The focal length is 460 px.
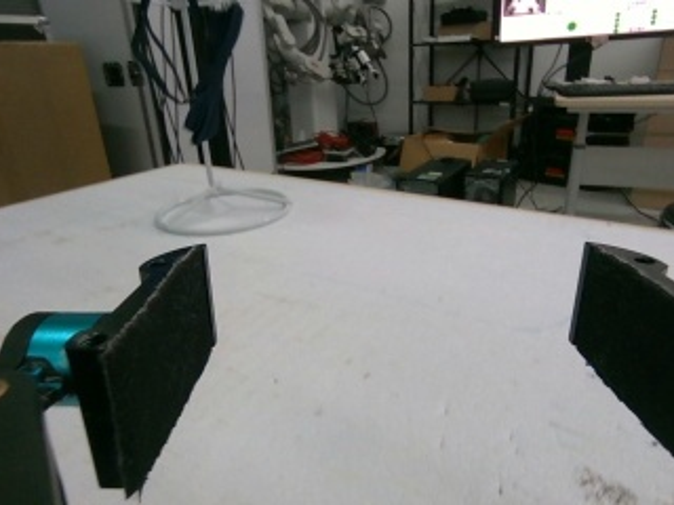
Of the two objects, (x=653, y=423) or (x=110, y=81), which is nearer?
(x=653, y=423)

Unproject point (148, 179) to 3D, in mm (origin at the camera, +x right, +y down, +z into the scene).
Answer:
(-258, -100, 631)

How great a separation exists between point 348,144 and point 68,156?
5.917 feet

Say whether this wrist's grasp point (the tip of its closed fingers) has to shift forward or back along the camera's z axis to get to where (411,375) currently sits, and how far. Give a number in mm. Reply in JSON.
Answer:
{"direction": "forward", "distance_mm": 112}

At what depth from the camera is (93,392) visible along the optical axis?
0.06 metres

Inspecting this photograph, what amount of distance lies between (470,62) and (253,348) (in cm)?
340.2

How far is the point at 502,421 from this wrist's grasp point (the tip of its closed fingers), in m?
0.12

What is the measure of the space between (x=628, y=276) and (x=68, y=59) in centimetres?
214.4

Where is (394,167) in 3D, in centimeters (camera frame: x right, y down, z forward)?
(42.4, -62.1, 333.2)

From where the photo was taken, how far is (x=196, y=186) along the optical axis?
1.922 feet

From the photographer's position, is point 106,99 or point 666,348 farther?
point 106,99

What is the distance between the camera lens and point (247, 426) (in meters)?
0.20

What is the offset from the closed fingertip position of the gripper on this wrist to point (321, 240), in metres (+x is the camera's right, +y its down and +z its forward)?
(-0.024, -0.016, 0.280)

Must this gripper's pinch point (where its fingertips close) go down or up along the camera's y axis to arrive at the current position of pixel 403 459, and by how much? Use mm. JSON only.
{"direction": "down", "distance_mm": 75}

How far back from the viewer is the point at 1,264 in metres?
0.39

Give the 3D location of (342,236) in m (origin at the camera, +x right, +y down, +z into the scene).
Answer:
(0.005, -0.014, 0.400)

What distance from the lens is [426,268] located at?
33.2cm

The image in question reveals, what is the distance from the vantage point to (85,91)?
1837mm

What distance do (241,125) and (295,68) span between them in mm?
747

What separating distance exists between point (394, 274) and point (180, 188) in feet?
1.20

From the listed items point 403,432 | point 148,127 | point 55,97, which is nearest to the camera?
point 403,432

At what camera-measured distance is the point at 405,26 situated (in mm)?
3239

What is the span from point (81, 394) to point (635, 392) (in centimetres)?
9.2

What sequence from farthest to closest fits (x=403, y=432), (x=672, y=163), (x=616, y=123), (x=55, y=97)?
(x=616, y=123) > (x=55, y=97) > (x=672, y=163) > (x=403, y=432)

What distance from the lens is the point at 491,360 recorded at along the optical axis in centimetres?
23.1

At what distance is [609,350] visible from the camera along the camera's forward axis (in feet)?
0.29

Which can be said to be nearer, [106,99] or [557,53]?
[106,99]
